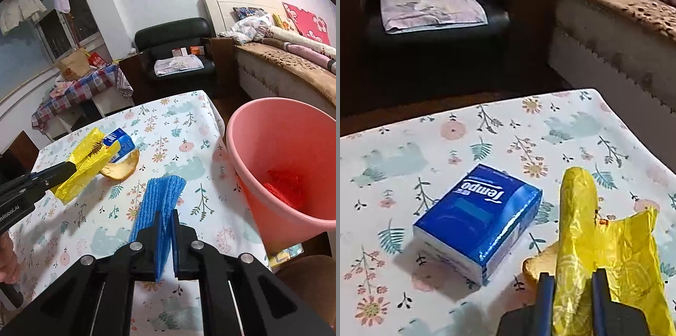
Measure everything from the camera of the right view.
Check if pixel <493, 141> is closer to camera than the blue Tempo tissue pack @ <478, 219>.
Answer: No
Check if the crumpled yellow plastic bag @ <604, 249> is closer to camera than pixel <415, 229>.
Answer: Yes
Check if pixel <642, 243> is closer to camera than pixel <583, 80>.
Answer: Yes
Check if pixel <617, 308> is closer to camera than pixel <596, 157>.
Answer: Yes
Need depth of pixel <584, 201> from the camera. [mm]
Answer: It's about 141 millimeters away.
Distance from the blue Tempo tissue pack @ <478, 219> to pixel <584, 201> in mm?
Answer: approx 82 millimeters
